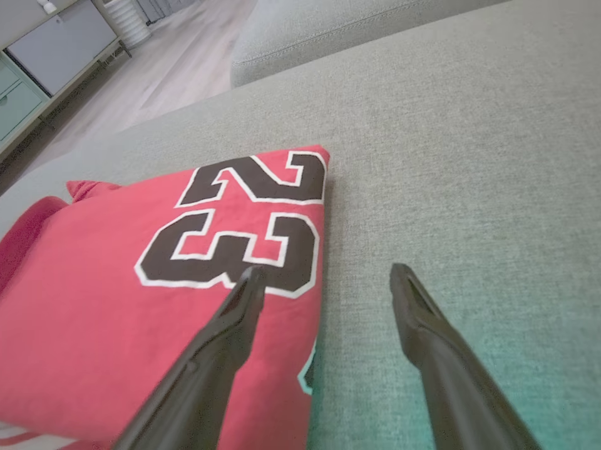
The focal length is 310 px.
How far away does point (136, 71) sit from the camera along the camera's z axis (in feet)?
7.746

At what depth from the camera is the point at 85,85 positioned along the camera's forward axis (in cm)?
267.1

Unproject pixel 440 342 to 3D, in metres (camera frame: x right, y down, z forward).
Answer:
(0.033, 0.028, 0.069)

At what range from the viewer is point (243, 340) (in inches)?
3.26

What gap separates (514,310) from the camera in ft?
0.348

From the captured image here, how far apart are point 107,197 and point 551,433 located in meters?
0.245

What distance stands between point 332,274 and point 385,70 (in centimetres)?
18.2

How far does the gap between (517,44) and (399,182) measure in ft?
0.486

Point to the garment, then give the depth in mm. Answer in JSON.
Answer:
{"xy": [109, 313], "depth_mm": 125}

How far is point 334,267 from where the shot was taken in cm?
14.6

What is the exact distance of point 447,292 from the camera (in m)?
0.119

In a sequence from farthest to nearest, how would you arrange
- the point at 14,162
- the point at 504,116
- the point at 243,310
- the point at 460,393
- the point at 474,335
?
the point at 14,162, the point at 504,116, the point at 474,335, the point at 243,310, the point at 460,393

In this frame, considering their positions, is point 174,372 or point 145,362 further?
point 145,362

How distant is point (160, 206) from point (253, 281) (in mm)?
99

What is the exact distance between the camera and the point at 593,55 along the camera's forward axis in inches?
6.77

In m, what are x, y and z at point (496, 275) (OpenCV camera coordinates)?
(0.078, 0.020, 0.116)

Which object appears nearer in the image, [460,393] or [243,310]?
[460,393]

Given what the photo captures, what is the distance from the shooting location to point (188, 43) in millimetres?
2305
